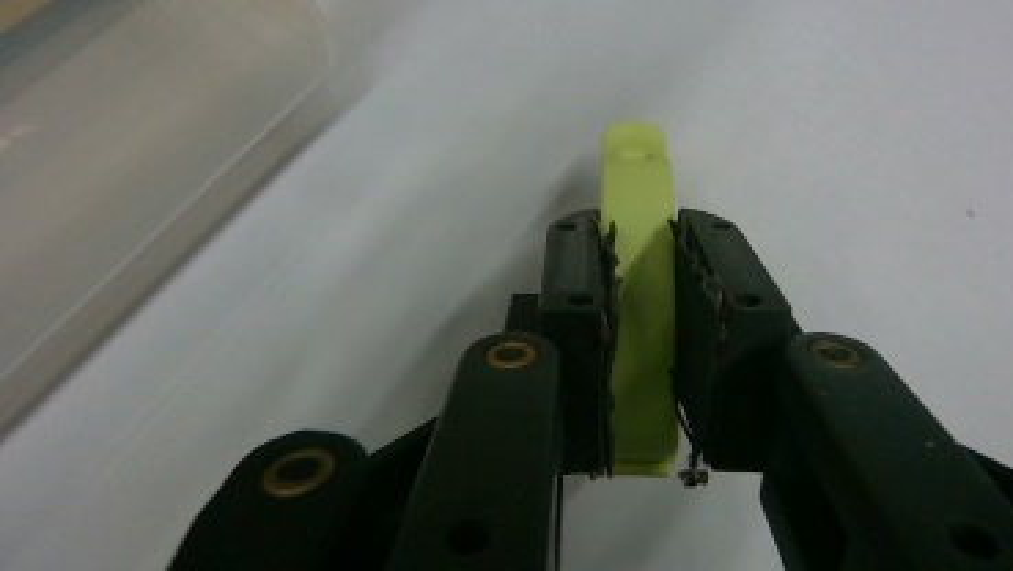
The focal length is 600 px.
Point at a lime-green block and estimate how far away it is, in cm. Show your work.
Pixel: (635, 166)
Endpoints: (637, 122), (641, 473)
Apparent size = √((641 - 637)² + (473 - 122)²) = 351 px
Actual size ≈ 5.9 cm
Distance from the camera = focal length × actual size / apparent size = 600 × 5.9 / 351 = 10.1 cm
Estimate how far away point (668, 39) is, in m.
0.157
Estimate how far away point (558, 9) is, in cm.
16.0
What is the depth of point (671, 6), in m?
0.161
